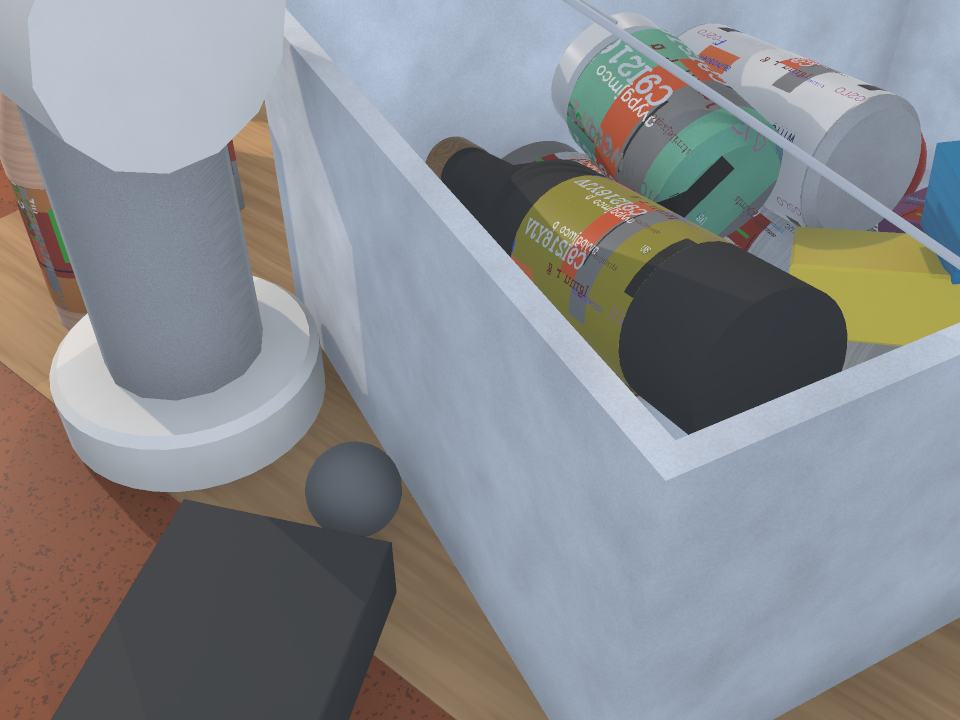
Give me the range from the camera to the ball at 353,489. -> 0.404 m or so.
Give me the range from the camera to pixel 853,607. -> 0.338 m or so.
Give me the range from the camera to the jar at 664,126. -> 0.394 m or so.
